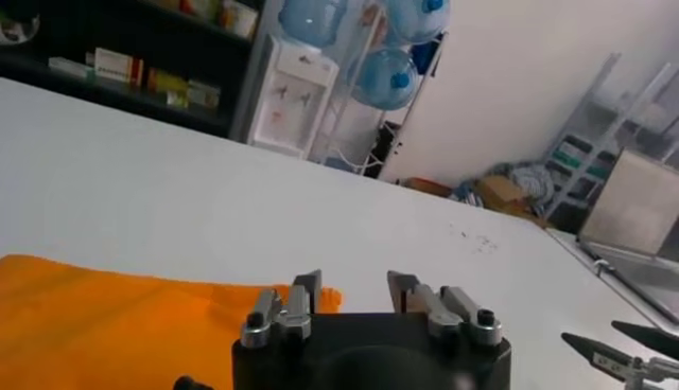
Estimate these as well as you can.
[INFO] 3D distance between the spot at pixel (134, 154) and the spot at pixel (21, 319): 0.28m
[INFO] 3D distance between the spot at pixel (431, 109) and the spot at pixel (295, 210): 1.84m
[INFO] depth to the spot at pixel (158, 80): 1.59m
